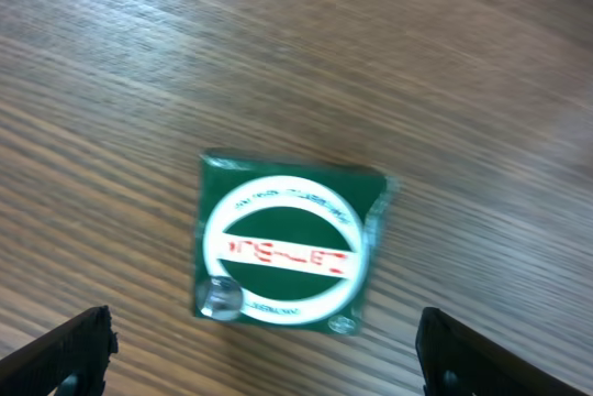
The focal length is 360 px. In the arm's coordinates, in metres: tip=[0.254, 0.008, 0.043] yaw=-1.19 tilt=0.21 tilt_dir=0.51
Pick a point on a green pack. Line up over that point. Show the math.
Green pack: at (289, 231)
Where the gripper would land: (268, 261)
Gap right in the image ≈ 0.008 m
Gap up in the image ≈ 0.012 m
Image right, in the arm's axes = (cos(yaw), sin(yaw)) = (cos(-1.19), sin(-1.19)) = (0.372, -0.928)
Image up, in the arm's axes = (-sin(yaw), cos(yaw)) = (0.928, 0.372)
Move = gap right · image right + gap up · image up = 0.008 · (0.372, -0.928) + 0.012 · (0.928, 0.372) = (0.014, -0.003) m
Goal = tip + move = (0.254, 0.008) + (0.014, -0.003) = (0.268, 0.005) m
Distance to move = √(0.014² + (-0.003)²) = 0.014 m
Lined up before the move (within 0.02 m)? 0.014 < 0.02, so yes
